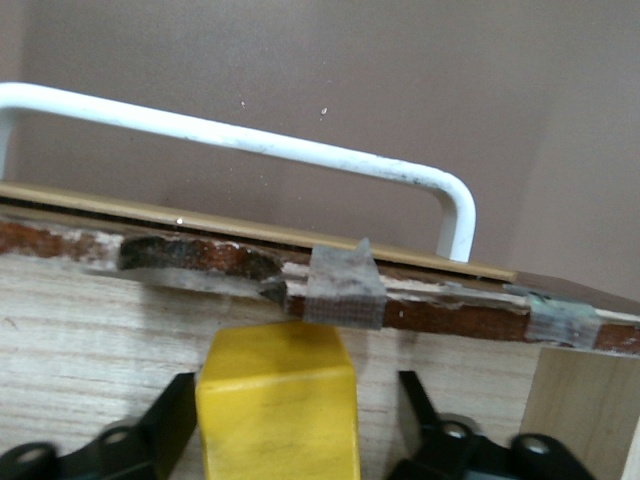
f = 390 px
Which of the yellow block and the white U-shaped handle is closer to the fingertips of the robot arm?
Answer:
yellow block
